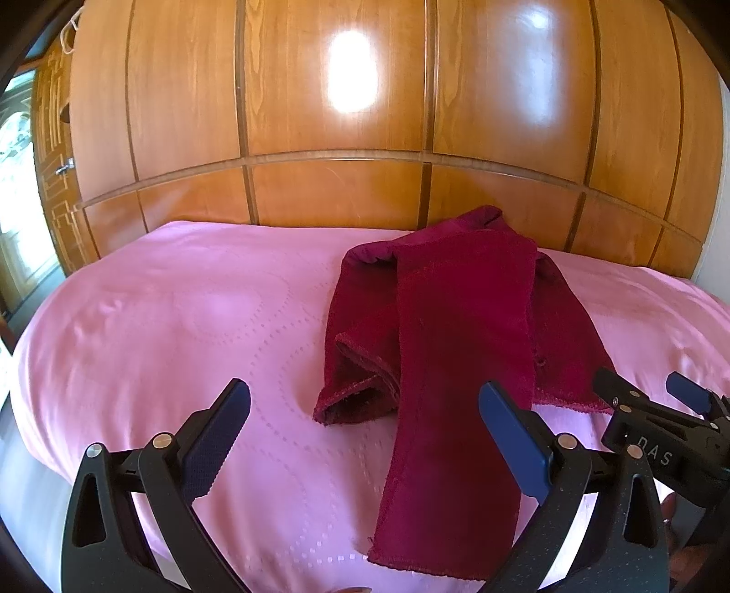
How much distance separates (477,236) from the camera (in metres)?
0.386

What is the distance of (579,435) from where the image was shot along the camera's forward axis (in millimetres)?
194

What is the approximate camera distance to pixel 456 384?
0.217 m

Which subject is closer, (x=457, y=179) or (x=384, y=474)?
(x=384, y=474)

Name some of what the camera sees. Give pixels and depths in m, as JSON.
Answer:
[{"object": "dark red fleecy garment", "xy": [460, 327], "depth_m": 0.266}, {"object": "pink quilted bedspread", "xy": [191, 320], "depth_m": 0.321}]

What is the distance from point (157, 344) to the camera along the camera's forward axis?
11.08 inches

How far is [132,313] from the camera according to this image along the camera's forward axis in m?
0.325

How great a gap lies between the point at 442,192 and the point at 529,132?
0.826ft

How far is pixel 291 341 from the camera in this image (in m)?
0.302

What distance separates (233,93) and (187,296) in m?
0.452

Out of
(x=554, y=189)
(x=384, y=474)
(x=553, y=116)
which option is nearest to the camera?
(x=384, y=474)

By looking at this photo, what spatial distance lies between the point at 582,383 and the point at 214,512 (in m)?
0.360

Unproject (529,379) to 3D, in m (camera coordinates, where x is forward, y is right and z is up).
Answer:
(0.224, 0.153, -0.071)

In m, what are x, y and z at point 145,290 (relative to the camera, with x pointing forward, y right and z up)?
(0.376, -0.384, 0.022)

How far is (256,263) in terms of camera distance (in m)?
0.449

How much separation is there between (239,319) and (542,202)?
0.655m

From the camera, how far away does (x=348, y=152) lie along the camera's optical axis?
52.3cm

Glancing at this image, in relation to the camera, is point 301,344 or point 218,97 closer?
point 301,344
